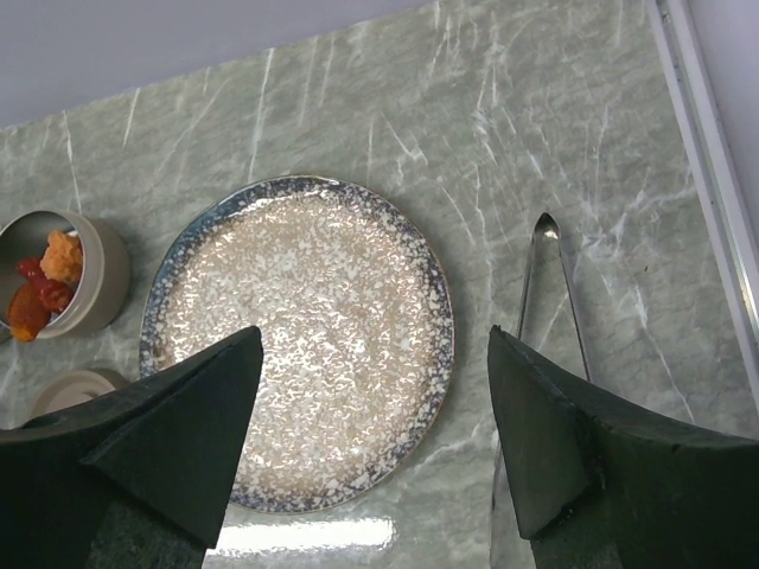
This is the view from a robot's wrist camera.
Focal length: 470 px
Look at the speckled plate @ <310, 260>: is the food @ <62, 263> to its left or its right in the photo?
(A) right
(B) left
B
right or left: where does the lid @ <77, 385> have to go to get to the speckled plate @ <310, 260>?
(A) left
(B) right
B
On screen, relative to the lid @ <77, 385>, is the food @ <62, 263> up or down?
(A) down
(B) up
B
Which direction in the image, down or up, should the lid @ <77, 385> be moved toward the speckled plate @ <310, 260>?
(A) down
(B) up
B
